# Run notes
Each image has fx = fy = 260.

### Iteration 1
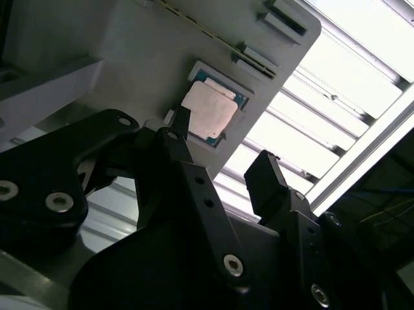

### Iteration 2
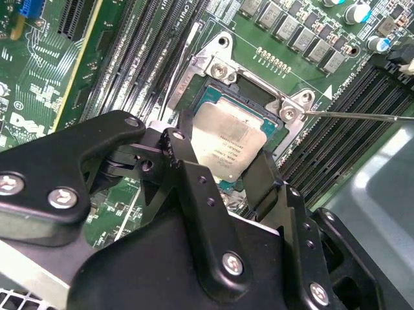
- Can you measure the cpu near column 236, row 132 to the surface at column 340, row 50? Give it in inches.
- ~2.8 in
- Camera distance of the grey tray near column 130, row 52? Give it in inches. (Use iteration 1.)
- 8.3 in from the camera.
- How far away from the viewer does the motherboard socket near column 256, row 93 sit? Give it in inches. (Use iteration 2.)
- About 5.7 in from the camera.
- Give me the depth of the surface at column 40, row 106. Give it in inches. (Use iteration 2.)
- About 5.8 in from the camera.
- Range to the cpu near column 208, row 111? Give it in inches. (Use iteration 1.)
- 8.6 in from the camera.
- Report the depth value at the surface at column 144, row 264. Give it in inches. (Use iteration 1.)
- I'd estimate 2.4 in.
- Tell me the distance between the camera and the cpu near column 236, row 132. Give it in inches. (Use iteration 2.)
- Looks like 5.6 in.
